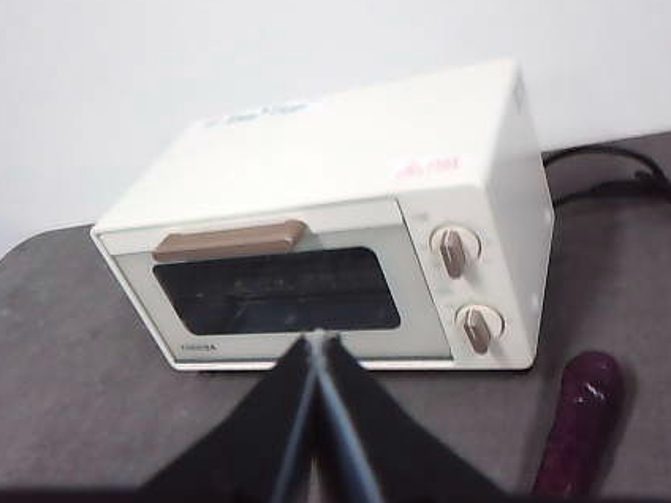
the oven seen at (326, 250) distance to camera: 56.6 centimeters
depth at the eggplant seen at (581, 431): 50.4 centimeters
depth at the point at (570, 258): 70.8 centimeters
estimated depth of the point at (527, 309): 56.7 centimeters
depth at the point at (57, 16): 94.2 centimeters
